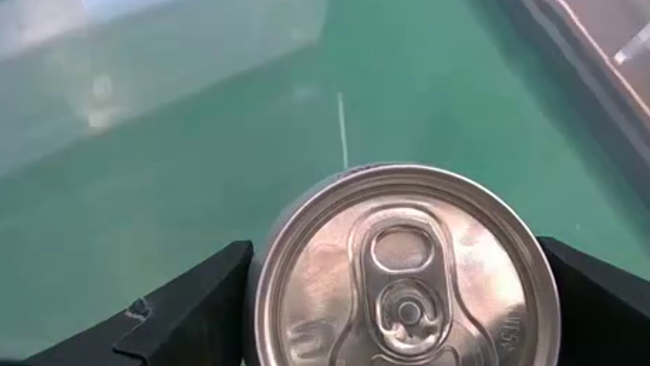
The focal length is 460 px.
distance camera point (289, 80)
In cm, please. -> 25.7 cm.
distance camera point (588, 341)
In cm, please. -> 8.2 cm.
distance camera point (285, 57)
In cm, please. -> 26.3 cm.
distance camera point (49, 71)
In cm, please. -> 25.6 cm.
